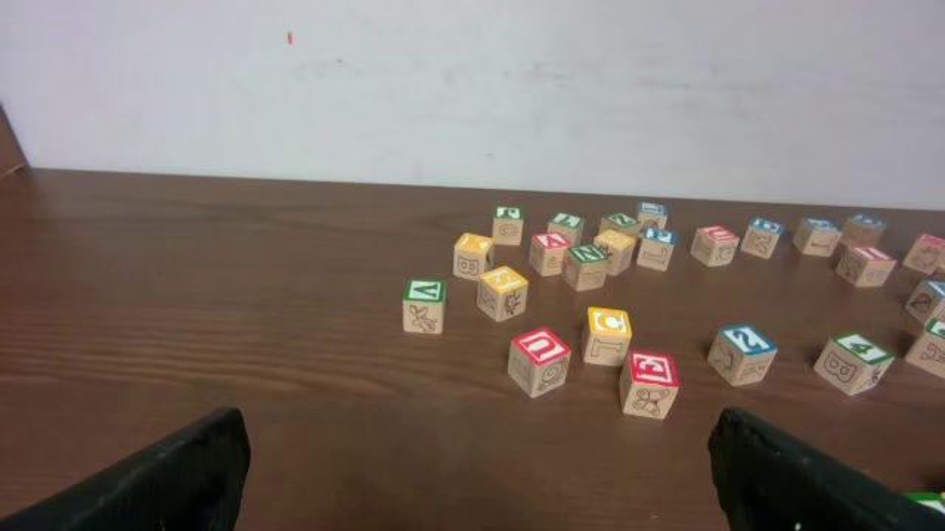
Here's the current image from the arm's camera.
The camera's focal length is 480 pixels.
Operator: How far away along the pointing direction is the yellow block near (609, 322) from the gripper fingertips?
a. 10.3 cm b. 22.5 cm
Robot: b
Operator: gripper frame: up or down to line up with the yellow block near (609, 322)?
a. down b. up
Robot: a
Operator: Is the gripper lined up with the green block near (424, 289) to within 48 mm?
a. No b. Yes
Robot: a
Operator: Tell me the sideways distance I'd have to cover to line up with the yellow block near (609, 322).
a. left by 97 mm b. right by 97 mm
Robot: b
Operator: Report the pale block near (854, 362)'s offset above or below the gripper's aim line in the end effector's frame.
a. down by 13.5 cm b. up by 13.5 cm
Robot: a
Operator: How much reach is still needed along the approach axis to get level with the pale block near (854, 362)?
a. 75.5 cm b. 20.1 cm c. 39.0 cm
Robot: b
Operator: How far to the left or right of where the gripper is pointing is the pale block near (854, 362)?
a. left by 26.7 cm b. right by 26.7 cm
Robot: b
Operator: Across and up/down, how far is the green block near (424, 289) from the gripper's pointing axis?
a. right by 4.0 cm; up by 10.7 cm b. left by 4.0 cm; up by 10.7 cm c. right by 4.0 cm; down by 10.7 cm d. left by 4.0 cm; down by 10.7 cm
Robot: d
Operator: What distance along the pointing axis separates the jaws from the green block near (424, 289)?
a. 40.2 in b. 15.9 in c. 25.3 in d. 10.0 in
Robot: d
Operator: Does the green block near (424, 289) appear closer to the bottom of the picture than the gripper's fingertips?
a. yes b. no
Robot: b
